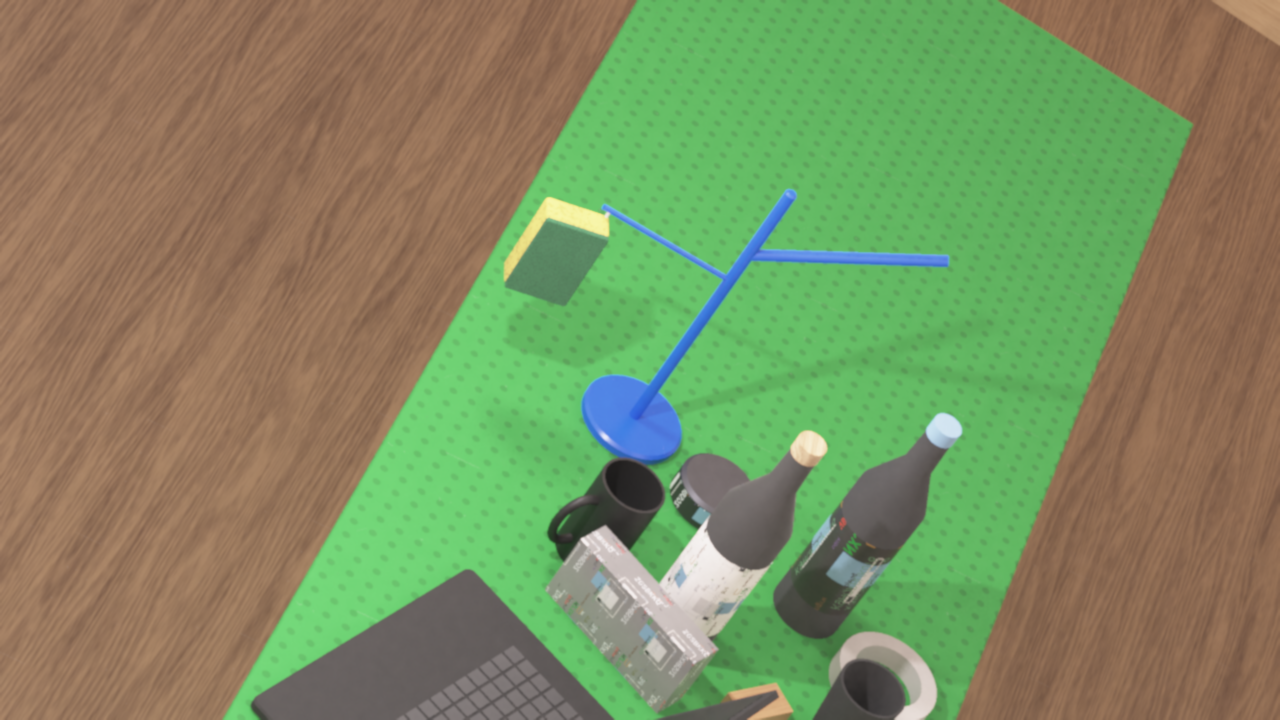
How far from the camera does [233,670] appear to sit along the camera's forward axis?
5.927m

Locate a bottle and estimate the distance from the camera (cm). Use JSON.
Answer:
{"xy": [862, 536], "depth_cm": 494.6}

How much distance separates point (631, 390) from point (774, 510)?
383 millimetres

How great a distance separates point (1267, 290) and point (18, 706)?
2341 millimetres

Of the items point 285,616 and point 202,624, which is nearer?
point 285,616

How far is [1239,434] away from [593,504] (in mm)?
2366

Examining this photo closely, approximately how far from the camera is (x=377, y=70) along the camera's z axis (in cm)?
675.2

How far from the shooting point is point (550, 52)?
694.4cm

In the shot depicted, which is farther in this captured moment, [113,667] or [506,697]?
[113,667]

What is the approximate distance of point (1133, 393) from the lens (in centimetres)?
704.1

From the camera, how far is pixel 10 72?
21.066 ft

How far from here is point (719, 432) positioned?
518.8cm

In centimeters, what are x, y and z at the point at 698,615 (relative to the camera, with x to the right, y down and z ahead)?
(5.7, 25.0, 489.4)

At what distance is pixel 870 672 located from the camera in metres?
4.911

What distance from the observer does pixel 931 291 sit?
18.033ft

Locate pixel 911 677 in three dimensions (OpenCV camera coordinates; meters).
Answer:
(0.275, 0.321, 5.059)

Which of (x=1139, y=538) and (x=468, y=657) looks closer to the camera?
(x=468, y=657)

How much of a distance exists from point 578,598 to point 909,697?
1.267 feet
